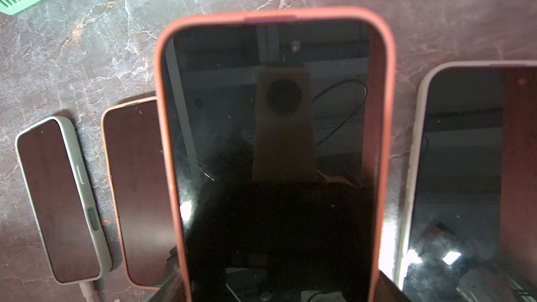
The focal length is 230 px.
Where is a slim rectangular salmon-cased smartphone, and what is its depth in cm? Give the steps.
Position in the image: (130, 121)
Endpoints: (127, 102), (153, 287)
Span in the image = √((153 − 127)² + (287 − 102)²) = 187 px
True span ≈ 15.3 cm
Distance from the camera = focal length × true span / span in the image = 230 × 15.3 / 187 = 18.8 cm
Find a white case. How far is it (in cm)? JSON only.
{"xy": [87, 202], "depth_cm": 21.8}
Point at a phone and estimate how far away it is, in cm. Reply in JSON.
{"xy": [49, 156], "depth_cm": 22.1}
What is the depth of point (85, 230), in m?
0.217
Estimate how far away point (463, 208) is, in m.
0.133
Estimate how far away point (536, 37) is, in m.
0.123
